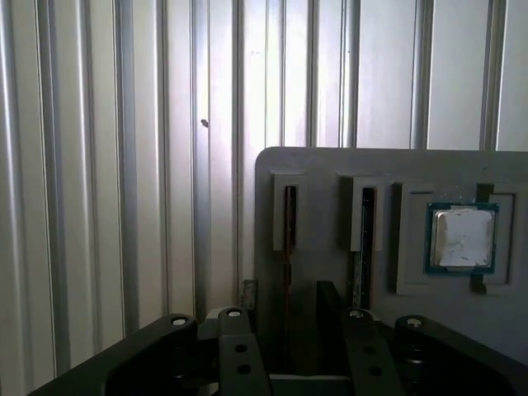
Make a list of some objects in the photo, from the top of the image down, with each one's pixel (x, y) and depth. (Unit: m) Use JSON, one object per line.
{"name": "gray plastic tray", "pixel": [330, 183], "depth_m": 0.169}
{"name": "CPU processor chip", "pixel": [460, 238], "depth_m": 0.163}

